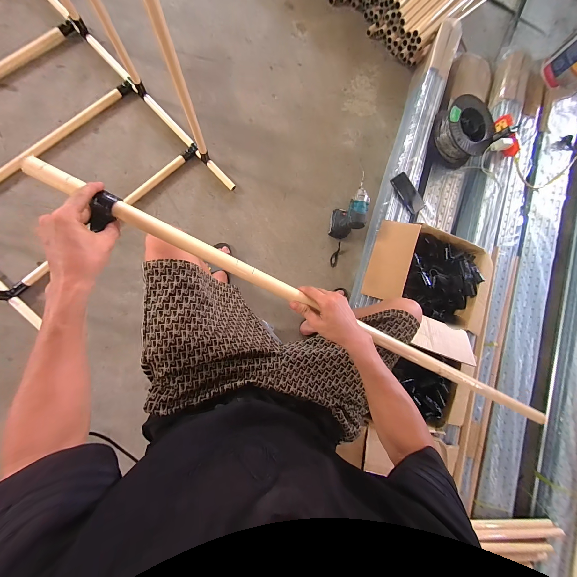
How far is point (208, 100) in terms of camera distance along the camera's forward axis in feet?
3.392

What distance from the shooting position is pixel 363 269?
3.252 ft

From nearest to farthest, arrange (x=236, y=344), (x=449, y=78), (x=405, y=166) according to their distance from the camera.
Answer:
(x=236, y=344)
(x=405, y=166)
(x=449, y=78)

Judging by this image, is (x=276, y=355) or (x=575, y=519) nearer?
(x=276, y=355)

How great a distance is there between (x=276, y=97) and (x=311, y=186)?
1.384ft

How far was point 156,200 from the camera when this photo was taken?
97.2 cm

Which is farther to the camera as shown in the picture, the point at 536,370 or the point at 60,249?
the point at 536,370

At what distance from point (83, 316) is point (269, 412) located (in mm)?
324

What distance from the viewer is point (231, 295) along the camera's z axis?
61.5cm

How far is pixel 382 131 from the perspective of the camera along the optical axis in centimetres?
114.1

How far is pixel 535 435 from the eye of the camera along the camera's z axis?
1.128 meters

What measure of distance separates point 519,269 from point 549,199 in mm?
392

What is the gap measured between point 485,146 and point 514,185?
0.863ft

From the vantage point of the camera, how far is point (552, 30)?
52.65 inches

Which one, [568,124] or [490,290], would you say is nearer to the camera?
[490,290]

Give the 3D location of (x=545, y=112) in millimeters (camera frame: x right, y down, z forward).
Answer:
(1218, -836, 1185)

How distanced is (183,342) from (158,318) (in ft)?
0.211

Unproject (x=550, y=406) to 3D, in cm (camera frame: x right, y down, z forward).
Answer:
(123.0, 55.7, 117.4)

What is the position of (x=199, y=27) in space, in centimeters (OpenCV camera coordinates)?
(-37.0, -108.9, 104.2)

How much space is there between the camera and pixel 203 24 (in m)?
1.050

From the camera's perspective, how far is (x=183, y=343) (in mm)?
458

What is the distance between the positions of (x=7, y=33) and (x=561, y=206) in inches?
95.48

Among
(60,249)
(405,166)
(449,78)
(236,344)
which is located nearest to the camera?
(60,249)
